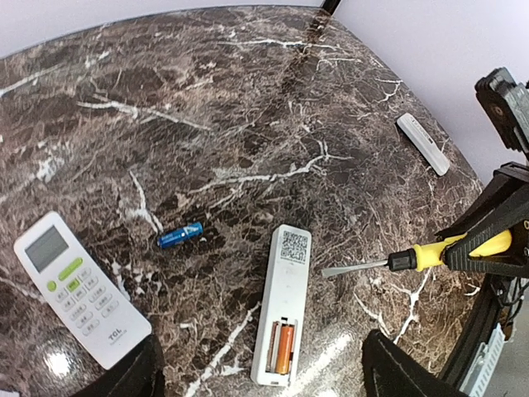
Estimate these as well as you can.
Input: Suppose the image is mirrored across its horizontal midline. Is the display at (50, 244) then left or right of centre?
Output: left
Input: Would someone who claims the remote control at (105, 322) lies right of the image centre be mistaken?
Output: yes
Input: If the gripper moved sideways into the display, which side of the gripper, left or right, would lead into the contact, as the camera sees it?
Output: left
